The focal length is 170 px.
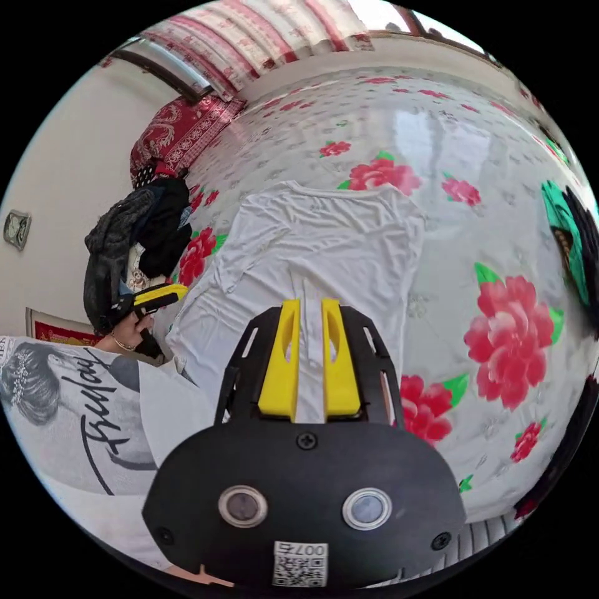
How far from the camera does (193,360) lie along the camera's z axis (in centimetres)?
36.7

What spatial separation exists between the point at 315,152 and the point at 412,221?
1.133 ft

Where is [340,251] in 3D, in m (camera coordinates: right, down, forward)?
(0.066, -0.093, 0.273)

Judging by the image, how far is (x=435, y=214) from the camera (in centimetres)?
21.7

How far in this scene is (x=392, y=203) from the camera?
25.2cm

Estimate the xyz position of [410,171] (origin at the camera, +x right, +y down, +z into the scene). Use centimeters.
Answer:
(22.2, -27.3, 24.6)

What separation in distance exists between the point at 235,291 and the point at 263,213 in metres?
0.194

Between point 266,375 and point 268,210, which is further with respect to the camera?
point 268,210

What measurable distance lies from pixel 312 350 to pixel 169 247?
623 millimetres

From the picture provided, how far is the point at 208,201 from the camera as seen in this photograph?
558mm

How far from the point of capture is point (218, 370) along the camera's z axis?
328 mm

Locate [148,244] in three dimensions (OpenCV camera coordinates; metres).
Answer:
(-0.592, -0.248, 0.504)

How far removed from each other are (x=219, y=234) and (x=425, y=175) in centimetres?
52.8

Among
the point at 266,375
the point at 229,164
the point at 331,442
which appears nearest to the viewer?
the point at 331,442

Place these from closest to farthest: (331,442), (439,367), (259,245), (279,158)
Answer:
1. (331,442)
2. (439,367)
3. (259,245)
4. (279,158)

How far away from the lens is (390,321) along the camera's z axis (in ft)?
0.727

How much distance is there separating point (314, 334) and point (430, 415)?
206 mm

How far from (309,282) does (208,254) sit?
335mm

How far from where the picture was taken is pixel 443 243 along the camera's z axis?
0.675 ft

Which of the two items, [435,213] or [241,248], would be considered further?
[241,248]

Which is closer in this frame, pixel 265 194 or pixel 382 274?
pixel 382 274

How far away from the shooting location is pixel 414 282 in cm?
21.7

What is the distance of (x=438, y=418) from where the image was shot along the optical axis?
6.40 inches
